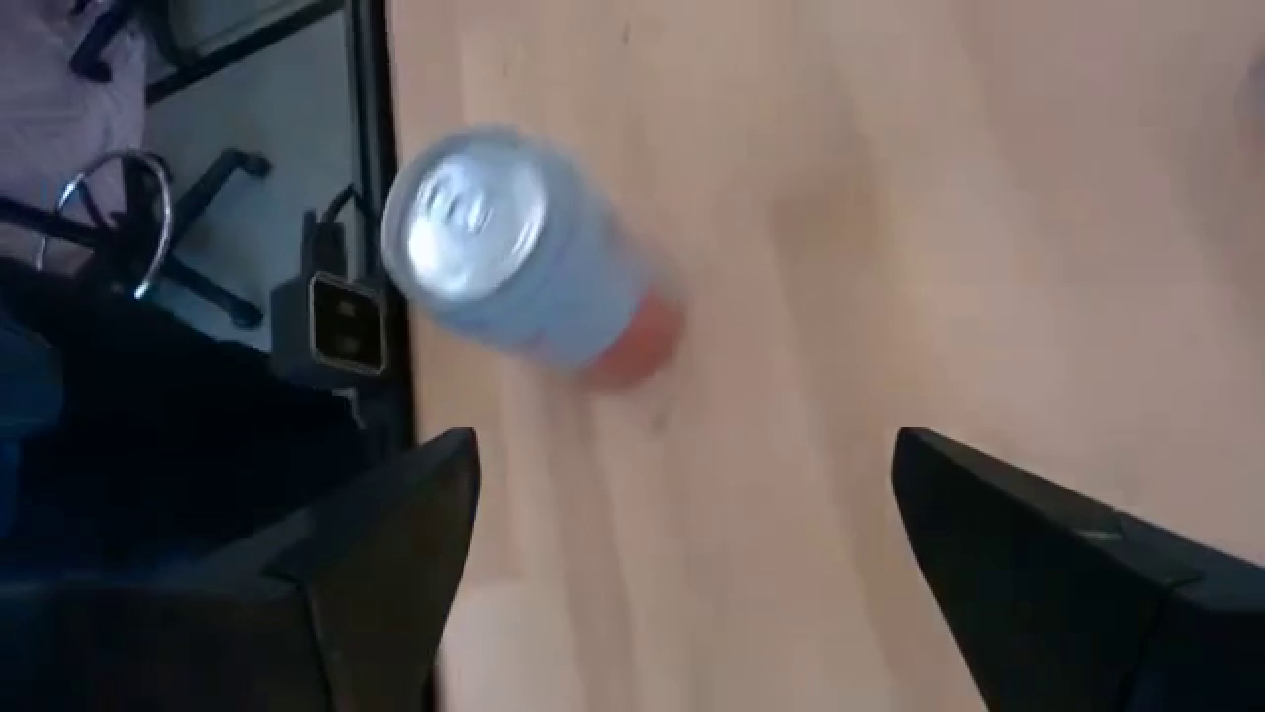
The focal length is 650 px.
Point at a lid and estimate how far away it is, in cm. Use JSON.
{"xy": [463, 220], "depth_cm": 18.1}
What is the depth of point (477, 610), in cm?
28.8
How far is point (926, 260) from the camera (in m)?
0.254
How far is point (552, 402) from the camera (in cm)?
29.6
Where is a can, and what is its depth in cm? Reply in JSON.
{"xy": [510, 256], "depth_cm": 17.5}
